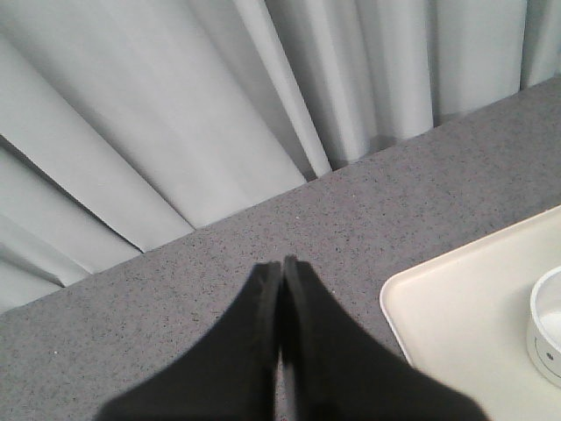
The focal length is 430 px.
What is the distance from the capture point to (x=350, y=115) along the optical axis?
620mm

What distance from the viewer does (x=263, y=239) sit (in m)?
0.63

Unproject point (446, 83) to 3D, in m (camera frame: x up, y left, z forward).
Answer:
(0.163, -0.251, 0.657)

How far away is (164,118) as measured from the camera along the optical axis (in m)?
0.54

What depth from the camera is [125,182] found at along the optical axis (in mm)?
566

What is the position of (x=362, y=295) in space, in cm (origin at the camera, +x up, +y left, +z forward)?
(-12.7, -9.9, 52.6)

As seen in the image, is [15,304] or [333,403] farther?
[15,304]

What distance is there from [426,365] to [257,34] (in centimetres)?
40.5

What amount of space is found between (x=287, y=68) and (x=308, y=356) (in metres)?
0.49

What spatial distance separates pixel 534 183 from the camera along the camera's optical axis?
54.7 cm

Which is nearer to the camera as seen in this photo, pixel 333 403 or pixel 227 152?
pixel 333 403

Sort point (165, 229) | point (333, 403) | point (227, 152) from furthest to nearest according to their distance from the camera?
point (165, 229) → point (227, 152) → point (333, 403)

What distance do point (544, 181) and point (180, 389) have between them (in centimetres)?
59.4

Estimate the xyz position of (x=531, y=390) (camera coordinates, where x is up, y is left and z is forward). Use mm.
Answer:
(-190, -239, 412)

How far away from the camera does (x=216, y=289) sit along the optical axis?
1.957 ft

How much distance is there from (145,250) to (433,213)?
43.4 cm

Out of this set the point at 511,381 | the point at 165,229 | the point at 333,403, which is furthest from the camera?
the point at 165,229

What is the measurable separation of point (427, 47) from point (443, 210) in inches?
8.55

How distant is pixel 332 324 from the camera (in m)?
0.08

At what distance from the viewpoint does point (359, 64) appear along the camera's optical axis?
600 mm

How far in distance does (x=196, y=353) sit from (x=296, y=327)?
0.02 m

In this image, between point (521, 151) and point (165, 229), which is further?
point (165, 229)

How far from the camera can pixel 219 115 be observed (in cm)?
54.3
